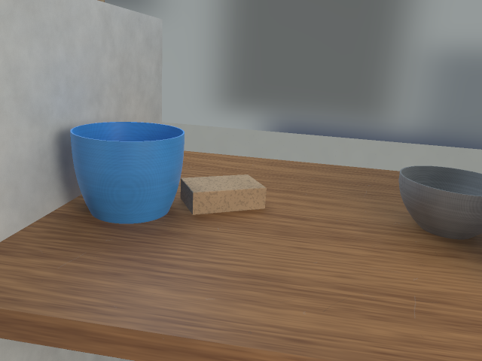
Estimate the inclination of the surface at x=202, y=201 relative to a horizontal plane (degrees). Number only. 90
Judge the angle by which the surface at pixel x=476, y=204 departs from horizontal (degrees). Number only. 83
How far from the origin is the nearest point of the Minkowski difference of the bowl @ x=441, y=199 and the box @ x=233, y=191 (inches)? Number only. 7.3
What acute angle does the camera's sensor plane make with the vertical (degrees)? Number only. 17
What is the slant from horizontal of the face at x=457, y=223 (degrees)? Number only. 60
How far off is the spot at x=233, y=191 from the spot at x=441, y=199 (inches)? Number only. 10.6
